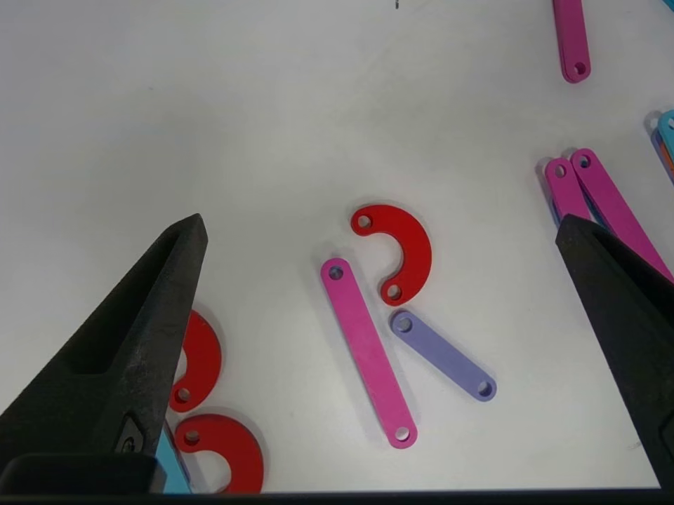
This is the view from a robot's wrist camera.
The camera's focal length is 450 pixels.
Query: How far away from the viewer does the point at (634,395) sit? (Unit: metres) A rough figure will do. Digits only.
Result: 0.09
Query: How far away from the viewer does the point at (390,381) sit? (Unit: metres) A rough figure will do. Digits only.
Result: 0.29
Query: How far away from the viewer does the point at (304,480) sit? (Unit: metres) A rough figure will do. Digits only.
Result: 0.30
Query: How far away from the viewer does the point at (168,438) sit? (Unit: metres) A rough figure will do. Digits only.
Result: 0.28
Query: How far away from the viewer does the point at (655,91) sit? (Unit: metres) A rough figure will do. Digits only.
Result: 0.33
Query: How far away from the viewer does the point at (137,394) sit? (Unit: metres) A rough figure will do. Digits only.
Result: 0.08
